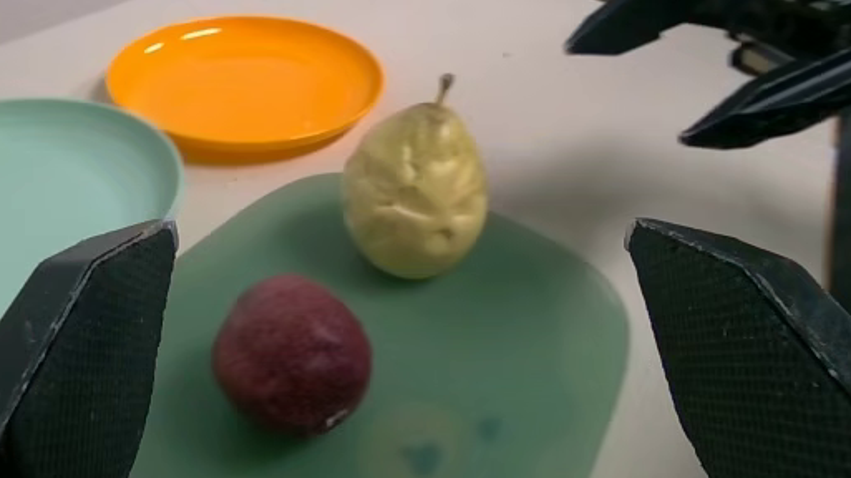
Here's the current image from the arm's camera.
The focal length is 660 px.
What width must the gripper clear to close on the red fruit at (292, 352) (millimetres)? 57 millimetres
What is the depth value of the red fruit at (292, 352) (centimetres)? 22.1 centimetres
